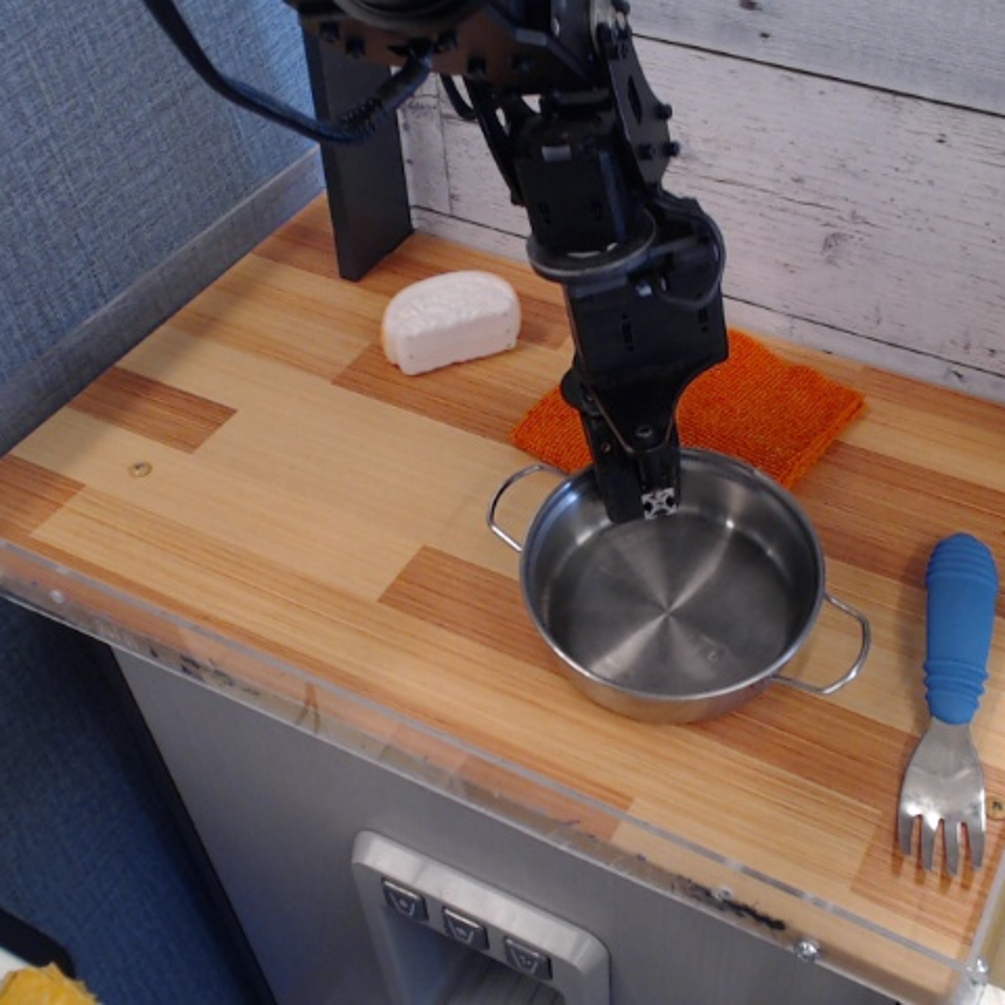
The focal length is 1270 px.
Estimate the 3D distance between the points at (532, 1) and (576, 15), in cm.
1.4
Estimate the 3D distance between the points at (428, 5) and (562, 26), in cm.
5.2
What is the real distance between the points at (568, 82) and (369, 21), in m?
0.07
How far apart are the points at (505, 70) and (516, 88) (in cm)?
1.7
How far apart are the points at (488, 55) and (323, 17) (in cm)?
4.1
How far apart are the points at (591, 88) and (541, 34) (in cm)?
3.8
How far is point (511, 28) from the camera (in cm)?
29.6
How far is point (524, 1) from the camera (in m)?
0.30
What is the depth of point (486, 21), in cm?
28.3
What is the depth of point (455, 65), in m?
0.32
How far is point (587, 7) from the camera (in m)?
0.32
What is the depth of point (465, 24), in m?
0.27
